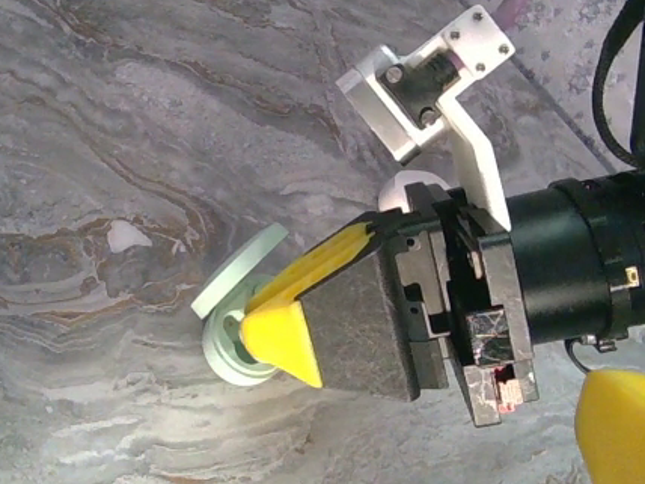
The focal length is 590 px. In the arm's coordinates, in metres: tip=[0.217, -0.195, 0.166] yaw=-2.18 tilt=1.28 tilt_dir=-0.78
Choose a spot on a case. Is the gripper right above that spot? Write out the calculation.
Case: at (232, 344)
Where the gripper would land: below the image
Offset right in the image ≈ 0.052 m
Offset up in the image ≈ 0.093 m
Image right, in the arm's axes = (cos(yaw), sin(yaw)) = (cos(-2.18), sin(-2.18)) = (-0.572, -0.820)
Image up, in the arm's axes = (-sin(yaw), cos(yaw)) = (0.820, -0.572)
Move = offset right × image right + offset up × image up = 0.052 × (-0.572, -0.820) + 0.093 × (0.820, -0.572) = (0.047, -0.096) m
New position = tip + move = (0.217, -0.195) + (0.047, -0.096) = (0.264, -0.291) m
Distance to move = √(0.047² + (-0.096)²) = 0.107 m
Lined up (within 0.02 m)? 0.107 ≥ 0.02, so no
